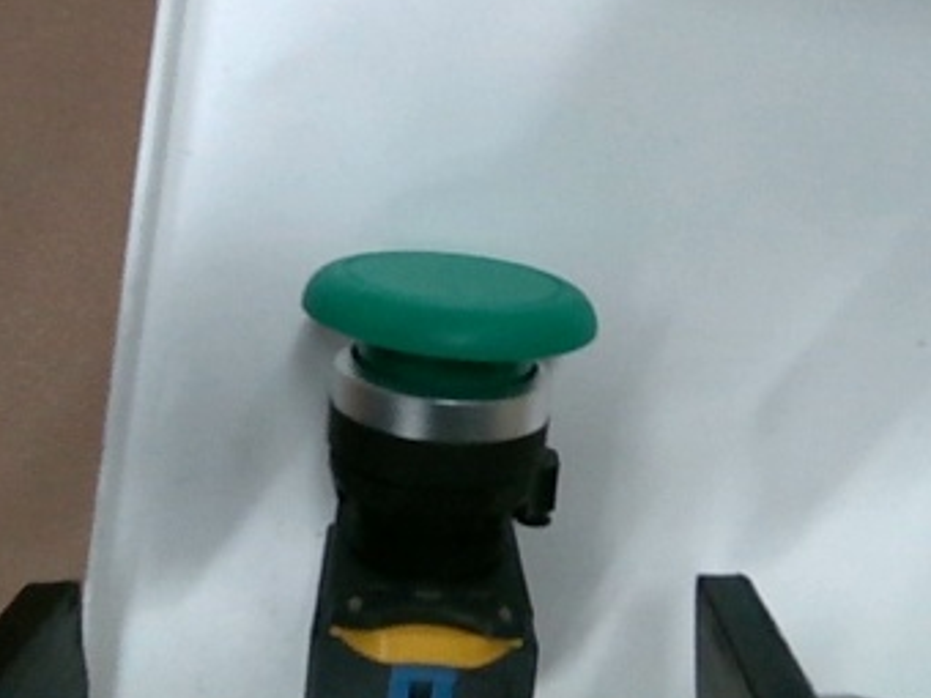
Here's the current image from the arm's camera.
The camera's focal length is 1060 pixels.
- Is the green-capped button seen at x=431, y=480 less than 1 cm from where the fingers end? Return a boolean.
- False
